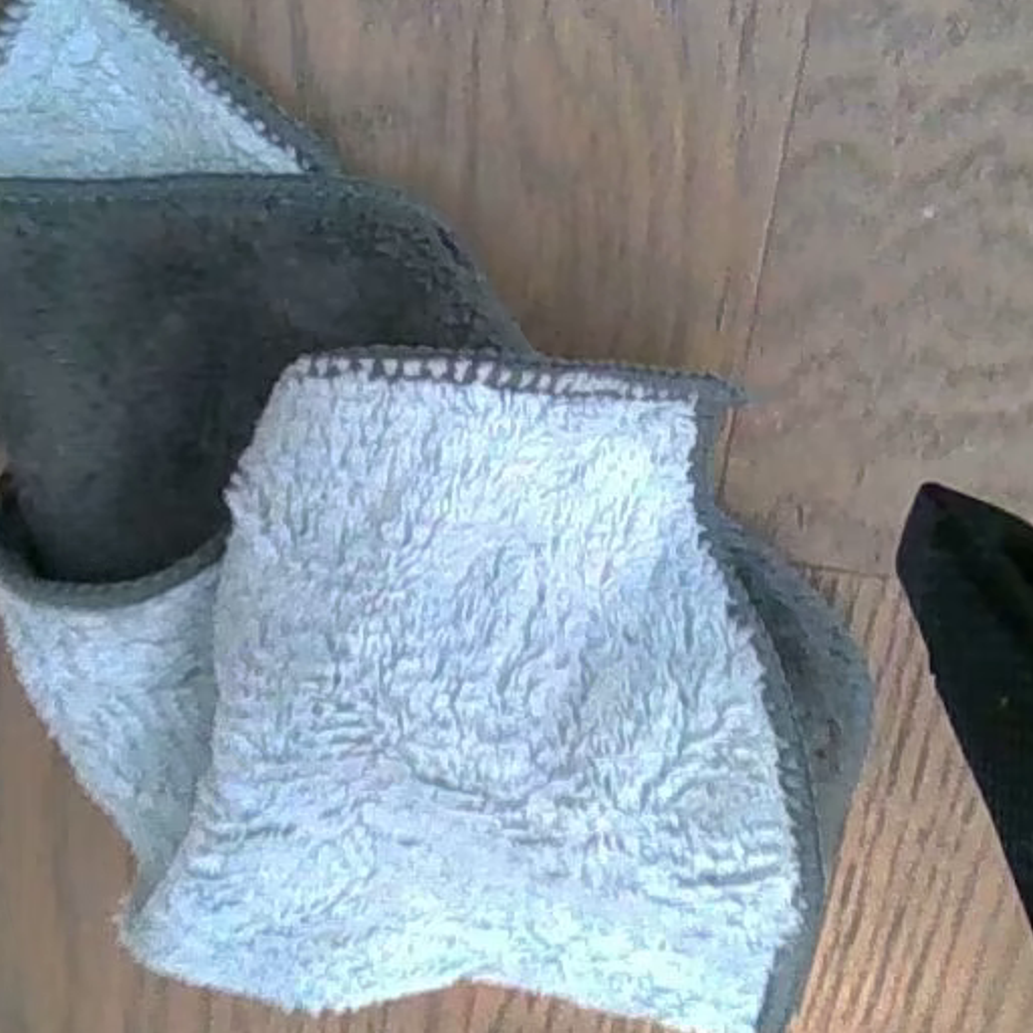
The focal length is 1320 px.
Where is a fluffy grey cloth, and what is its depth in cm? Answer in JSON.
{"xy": [448, 691], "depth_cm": 16.8}
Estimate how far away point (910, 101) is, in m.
0.18
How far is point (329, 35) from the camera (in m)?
0.19
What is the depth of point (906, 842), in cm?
22.8
